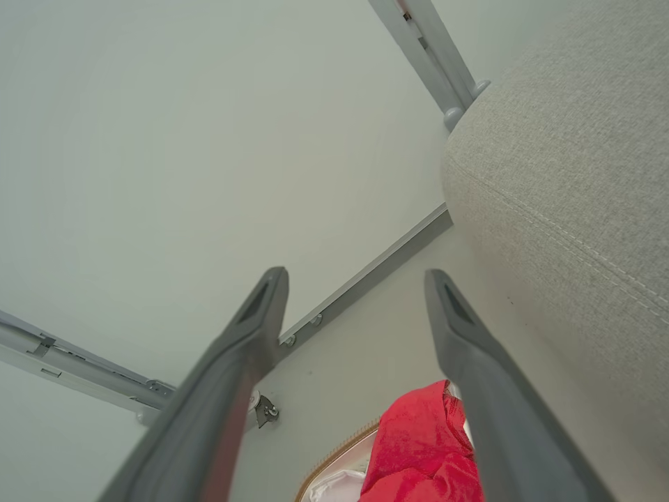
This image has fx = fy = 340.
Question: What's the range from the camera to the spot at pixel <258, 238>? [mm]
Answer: 737

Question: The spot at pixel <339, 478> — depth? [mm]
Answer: 478

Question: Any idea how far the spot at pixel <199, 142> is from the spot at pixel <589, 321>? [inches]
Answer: 24.7

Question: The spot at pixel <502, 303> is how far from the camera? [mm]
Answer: 593

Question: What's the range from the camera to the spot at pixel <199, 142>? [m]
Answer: 0.622

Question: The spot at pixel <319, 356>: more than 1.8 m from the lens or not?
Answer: no

